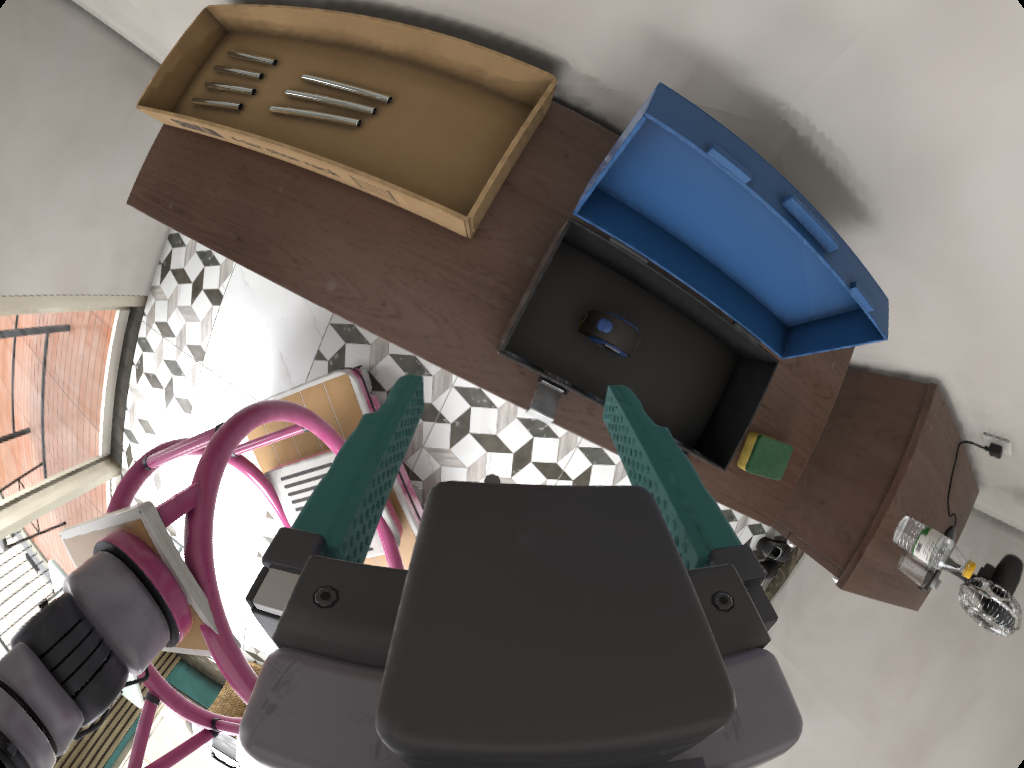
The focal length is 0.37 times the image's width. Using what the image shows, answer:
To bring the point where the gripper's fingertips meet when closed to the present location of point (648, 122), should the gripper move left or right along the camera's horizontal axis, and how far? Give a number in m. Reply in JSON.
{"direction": "right", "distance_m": 0.120}

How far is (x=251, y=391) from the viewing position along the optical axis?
1.252 metres

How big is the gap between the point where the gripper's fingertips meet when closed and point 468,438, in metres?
1.196

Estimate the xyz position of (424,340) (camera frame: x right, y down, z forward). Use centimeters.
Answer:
(-11.5, -5.7, 49.0)

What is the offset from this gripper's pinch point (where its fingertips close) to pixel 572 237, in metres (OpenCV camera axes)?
(0.072, -0.185, 0.272)

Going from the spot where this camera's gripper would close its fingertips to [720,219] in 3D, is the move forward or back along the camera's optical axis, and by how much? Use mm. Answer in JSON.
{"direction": "forward", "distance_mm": 170}

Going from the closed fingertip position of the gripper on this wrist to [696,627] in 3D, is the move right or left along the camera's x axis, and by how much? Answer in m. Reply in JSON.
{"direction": "right", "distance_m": 0.016}

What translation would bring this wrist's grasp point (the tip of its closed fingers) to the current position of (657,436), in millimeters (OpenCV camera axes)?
(49, 12, -44)

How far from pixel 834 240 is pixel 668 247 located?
0.647 ft

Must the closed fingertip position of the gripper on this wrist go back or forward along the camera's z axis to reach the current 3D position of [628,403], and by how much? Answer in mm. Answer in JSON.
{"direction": "back", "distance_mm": 20}

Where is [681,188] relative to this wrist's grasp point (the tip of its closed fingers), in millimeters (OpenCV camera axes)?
(171, -205, 160)

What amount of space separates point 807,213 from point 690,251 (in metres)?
0.183

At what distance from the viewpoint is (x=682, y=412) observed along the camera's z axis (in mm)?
528

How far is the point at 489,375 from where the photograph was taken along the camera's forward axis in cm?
50.4

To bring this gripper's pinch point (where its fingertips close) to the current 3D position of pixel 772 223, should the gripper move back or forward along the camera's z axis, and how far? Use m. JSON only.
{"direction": "forward", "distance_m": 0.130}

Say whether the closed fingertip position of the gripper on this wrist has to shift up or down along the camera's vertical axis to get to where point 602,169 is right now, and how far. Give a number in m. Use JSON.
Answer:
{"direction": "up", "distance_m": 0.203}

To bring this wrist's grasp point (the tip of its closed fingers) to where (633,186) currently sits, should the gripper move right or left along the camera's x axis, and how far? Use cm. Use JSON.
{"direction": "right", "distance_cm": 13.0}

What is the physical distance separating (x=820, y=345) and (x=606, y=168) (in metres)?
0.335

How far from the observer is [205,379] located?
4.024ft

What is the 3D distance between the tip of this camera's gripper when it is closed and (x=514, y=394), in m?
0.342
